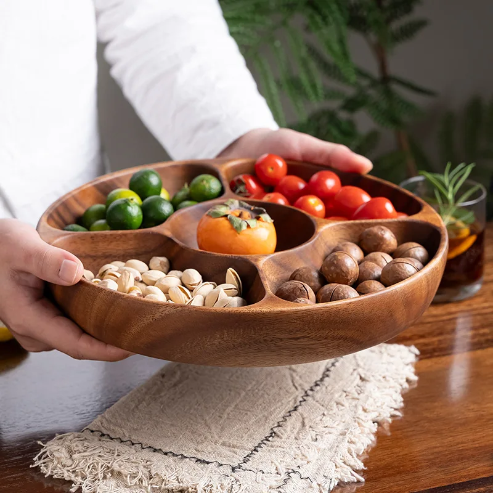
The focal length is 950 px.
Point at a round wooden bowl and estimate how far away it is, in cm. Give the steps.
Position in the image: (256, 273)
Edges: (53, 285), (438, 282)
Apparent size = sqrt((438 - 53)^2 + (285 - 282)^2) = 385 px
Physical size ≈ 26.4 cm
Depth = focal length * physical size / apparent size = 950 * 26.4 / 385 = 65.1 cm
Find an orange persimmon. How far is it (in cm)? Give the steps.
Position in the image: (236, 230)
Edges: (197, 227), (275, 233)
Apparent size = sqrt((275 - 197)^2 + (233 - 227)^2) = 78 px
Physical size ≈ 6.0 cm
Depth = focal length * physical size / apparent size = 950 * 6.0 / 78 = 73.1 cm
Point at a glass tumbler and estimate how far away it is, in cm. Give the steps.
Position in the image: (458, 241)
Edges: (423, 176), (468, 297)
Apparent size = sqrt((468 - 423)^2 + (297 - 176)^2) = 129 px
Physical size ≈ 11.2 cm
Depth = focal length * physical size / apparent size = 950 * 11.2 / 129 = 82.5 cm
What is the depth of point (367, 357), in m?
0.75
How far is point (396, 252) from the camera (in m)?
0.72
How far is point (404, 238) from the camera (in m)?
0.75
